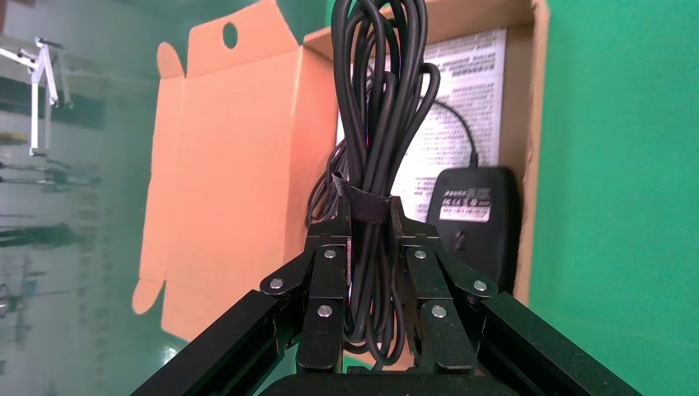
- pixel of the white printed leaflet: (462, 106)
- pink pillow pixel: pink pillow not found
